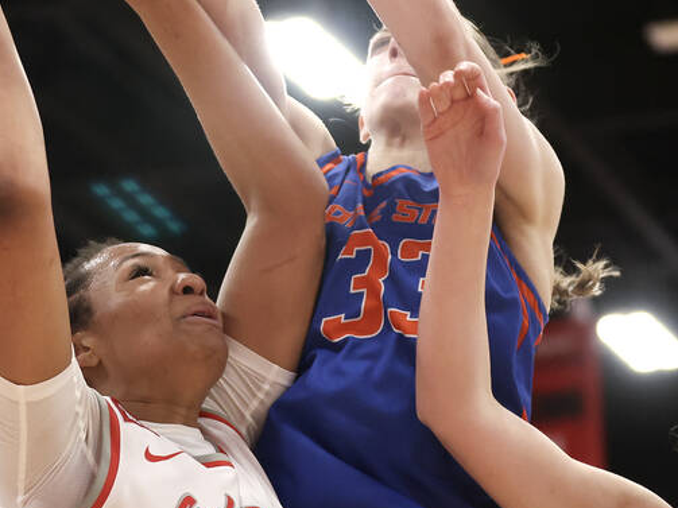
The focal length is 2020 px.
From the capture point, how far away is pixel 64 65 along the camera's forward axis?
10.5 meters

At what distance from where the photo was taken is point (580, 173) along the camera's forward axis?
1170cm

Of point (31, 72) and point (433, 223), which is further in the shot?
point (31, 72)

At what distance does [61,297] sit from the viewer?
2834 millimetres

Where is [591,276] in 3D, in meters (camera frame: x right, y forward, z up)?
(0.48, 3.90, -0.04)

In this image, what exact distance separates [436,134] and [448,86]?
0.29 feet

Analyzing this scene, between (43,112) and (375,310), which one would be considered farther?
(43,112)

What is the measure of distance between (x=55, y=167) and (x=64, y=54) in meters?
1.06

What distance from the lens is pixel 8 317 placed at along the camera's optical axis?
9.15 ft

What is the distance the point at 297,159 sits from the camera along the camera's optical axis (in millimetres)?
3459

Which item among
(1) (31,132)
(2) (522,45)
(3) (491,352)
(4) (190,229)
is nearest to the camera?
(1) (31,132)

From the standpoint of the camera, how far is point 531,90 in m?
9.95

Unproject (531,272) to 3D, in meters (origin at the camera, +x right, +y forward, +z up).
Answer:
(0.34, 3.57, -0.03)

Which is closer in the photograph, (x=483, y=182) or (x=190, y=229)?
(x=483, y=182)

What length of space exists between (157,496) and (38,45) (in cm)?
756

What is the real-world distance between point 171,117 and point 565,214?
274 cm

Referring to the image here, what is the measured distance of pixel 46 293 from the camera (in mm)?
2807

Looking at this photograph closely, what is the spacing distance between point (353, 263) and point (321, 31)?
17.9ft

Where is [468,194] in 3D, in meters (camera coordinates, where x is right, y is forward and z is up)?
(0.20, 3.14, 0.09)

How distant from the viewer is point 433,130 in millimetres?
3118

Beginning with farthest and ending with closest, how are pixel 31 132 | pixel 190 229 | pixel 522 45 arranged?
1. pixel 190 229
2. pixel 522 45
3. pixel 31 132

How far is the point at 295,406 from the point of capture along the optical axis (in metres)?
3.38

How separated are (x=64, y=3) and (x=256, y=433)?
20.5ft
